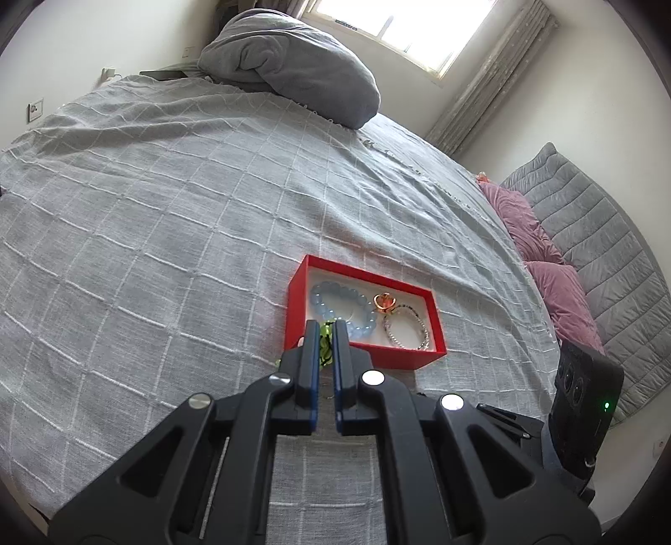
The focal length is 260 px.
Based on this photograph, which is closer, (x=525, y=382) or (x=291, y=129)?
(x=525, y=382)

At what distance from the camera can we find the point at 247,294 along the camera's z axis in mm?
266

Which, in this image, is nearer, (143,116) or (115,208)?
(115,208)

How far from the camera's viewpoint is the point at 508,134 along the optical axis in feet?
5.610

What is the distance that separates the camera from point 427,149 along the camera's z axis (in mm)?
1258

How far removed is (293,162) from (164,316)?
0.372 meters

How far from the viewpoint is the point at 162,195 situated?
0.941 feet

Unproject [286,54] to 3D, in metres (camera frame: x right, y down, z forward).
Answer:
(-0.111, -0.601, 0.553)

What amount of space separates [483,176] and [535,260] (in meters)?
0.754

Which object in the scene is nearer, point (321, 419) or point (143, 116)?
point (321, 419)

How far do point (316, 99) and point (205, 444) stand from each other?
82.5 centimetres

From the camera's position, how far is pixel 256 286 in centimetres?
27.7

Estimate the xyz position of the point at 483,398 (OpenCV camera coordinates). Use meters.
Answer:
(0.260, 0.220, 0.323)

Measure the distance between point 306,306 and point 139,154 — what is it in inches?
14.01

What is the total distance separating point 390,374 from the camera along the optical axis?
282 millimetres

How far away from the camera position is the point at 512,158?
165.5 centimetres

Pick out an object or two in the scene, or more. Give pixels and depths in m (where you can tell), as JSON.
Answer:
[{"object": "green bead bracelet", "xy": [325, 346]}, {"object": "grey checked bedspread", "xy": [168, 235], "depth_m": 0.261}, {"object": "folded grey duvet", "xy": [294, 63], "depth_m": 0.577}]

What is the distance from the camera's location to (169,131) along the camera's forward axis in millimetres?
356
